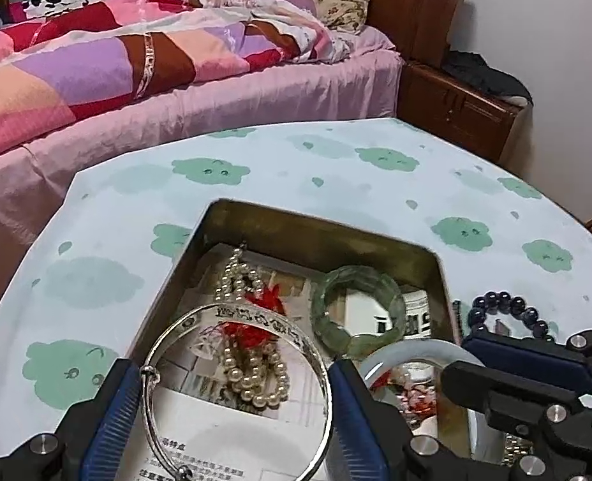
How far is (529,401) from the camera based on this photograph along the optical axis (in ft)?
0.344

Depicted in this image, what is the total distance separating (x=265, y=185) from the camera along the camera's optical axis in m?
0.333

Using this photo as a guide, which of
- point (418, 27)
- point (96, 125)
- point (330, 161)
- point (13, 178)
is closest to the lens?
point (330, 161)

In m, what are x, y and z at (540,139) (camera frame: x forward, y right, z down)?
(1.596, 1.200, -0.496)

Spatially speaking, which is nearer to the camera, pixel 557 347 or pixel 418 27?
pixel 557 347

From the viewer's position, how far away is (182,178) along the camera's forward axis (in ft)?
1.045

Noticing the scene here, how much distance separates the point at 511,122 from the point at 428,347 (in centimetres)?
153.6

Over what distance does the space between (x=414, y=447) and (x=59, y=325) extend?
0.195 metres

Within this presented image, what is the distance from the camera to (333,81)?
4.075ft

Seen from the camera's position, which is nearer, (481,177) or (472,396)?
(472,396)

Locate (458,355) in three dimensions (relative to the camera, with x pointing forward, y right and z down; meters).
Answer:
(0.136, 0.063, 0.041)

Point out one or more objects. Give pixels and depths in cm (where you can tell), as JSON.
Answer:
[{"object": "thin silver bangle", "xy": [164, 426]}, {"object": "open tin box", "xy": [330, 225], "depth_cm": 24.2}, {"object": "bed", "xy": [100, 81], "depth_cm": 72.0}]

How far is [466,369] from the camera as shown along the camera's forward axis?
12.4 centimetres

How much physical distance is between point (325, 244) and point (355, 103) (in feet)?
4.130

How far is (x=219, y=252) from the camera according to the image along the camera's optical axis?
0.257 metres

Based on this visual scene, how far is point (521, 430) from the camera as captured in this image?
0.100 metres

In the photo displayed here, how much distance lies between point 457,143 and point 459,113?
5.08 inches

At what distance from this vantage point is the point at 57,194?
65.9 centimetres
